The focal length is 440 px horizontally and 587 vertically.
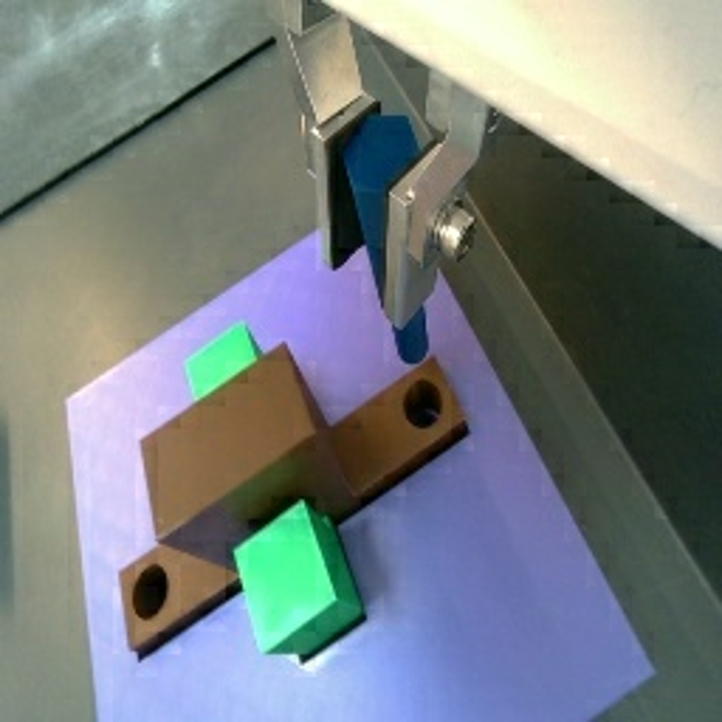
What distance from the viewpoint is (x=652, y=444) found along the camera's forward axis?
0.23 metres

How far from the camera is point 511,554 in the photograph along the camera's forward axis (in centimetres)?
19.6

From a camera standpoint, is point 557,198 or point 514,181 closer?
point 557,198

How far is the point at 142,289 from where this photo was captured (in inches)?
14.15

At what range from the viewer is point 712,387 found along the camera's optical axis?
7.87 inches

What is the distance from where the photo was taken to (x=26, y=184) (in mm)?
418

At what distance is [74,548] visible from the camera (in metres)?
0.29

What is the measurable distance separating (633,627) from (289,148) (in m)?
0.35

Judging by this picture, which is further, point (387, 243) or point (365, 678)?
point (365, 678)

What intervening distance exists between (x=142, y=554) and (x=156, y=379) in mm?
76

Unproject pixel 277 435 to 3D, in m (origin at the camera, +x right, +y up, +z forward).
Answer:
(-0.025, -0.019, 0.148)

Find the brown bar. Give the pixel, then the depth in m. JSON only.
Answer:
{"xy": [255, 466], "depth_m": 0.146}

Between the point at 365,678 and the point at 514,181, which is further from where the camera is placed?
the point at 514,181

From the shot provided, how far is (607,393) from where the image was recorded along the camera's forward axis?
25.5 centimetres

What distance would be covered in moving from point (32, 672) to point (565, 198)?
15.31 inches

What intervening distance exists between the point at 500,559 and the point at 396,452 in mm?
59

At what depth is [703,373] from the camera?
0.20m

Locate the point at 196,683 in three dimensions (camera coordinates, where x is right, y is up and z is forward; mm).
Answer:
(-73, -113, 203)
